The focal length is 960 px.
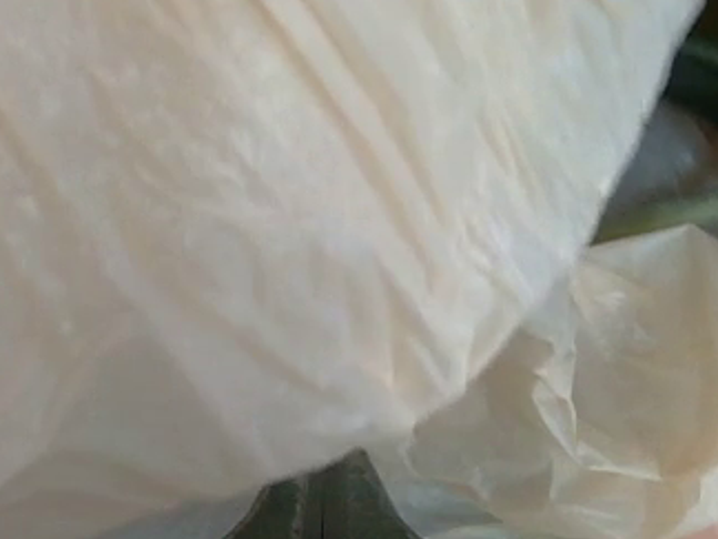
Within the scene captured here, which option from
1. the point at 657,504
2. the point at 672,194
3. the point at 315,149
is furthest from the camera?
the point at 672,194

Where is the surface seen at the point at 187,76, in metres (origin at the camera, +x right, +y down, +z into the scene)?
(-0.022, -0.025, 0.126)

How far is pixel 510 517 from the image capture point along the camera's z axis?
154mm

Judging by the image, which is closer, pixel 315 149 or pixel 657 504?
pixel 315 149

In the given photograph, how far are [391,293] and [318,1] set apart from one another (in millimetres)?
39

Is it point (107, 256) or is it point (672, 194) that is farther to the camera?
point (672, 194)

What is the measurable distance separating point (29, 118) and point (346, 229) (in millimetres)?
44

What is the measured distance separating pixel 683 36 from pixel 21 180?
0.100 metres

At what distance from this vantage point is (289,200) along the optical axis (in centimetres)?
12.7

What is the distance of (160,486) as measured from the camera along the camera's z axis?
5.36 inches

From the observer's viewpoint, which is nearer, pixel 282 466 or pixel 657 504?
pixel 282 466

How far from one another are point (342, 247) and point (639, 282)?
5.8 cm

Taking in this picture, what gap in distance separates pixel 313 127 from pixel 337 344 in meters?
0.029

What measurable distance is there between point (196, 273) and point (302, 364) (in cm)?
1.9

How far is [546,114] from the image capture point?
0.431 feet

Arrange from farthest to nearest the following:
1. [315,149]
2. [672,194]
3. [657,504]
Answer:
1. [672,194]
2. [657,504]
3. [315,149]

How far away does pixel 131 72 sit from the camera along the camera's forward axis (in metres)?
0.127

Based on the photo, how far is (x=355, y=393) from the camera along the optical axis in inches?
5.03

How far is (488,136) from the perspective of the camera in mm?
130

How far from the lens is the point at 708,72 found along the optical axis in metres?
0.162

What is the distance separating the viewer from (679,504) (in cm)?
15.2

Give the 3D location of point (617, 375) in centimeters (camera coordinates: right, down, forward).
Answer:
(4.2, 1.7, 15.6)

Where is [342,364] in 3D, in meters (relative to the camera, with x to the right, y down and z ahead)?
(-0.002, 0.013, 0.127)
